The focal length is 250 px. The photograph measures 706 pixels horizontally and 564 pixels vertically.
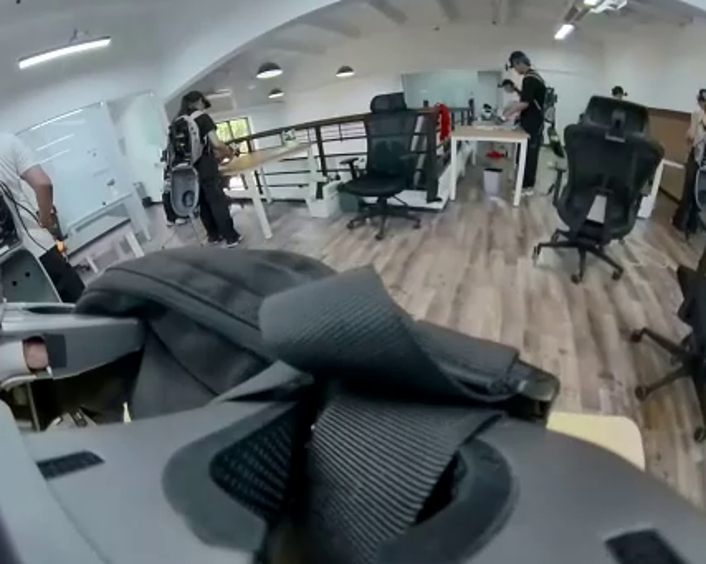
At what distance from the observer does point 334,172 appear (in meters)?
2.700

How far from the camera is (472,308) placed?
133.5 cm

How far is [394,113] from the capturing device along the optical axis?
1.871m

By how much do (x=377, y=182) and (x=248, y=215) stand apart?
1.890 metres

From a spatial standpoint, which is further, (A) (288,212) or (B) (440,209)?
(A) (288,212)

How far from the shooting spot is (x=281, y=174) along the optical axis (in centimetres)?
314.7

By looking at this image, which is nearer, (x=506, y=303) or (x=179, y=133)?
(x=506, y=303)

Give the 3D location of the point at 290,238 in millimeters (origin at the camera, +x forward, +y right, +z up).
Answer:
(2298, -599, 406)

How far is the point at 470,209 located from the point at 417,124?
3.348 ft

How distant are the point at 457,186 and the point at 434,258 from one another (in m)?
1.818

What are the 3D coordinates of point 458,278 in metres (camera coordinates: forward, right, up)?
(1.554, 0.689, 0.016)

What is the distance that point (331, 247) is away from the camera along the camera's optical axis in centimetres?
207.6

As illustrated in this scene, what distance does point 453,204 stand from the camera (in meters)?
2.503

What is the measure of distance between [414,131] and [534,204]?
1633 mm

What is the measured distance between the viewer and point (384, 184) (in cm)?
191.5

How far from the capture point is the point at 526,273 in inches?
58.82

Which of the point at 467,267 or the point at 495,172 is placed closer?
the point at 467,267
